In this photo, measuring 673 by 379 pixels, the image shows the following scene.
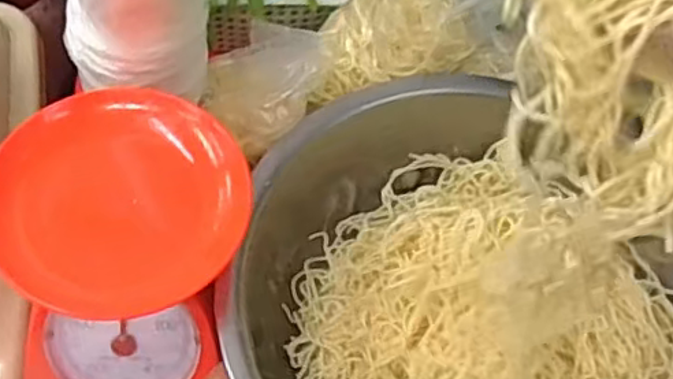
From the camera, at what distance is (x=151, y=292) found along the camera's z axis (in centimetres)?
46.0

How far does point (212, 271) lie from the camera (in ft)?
1.543

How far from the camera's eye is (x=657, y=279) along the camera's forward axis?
24.83 inches

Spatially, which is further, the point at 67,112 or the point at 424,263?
the point at 424,263

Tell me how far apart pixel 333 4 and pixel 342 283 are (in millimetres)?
232

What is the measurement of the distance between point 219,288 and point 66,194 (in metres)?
0.112

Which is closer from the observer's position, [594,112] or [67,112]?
[594,112]

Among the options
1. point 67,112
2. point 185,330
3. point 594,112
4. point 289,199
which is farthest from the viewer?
point 289,199

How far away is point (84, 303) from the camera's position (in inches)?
17.61

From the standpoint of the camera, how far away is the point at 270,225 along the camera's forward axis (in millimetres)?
584

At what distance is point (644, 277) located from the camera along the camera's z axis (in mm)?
636

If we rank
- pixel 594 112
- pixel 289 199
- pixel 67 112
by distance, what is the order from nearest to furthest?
1. pixel 594 112
2. pixel 67 112
3. pixel 289 199

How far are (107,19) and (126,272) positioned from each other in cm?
16.6

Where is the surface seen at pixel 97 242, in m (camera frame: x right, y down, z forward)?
(-0.143, 0.032, 0.454)

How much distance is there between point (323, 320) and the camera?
1.920ft

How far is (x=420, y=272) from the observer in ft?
1.891

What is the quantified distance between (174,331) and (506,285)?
226mm

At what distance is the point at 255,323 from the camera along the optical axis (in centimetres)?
53.9

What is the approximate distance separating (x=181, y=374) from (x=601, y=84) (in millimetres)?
362

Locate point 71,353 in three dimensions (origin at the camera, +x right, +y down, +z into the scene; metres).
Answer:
(-0.186, 0.115, 0.530)

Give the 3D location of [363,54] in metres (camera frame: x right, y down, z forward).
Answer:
(0.018, -0.105, 0.621)

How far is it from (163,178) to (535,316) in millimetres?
259
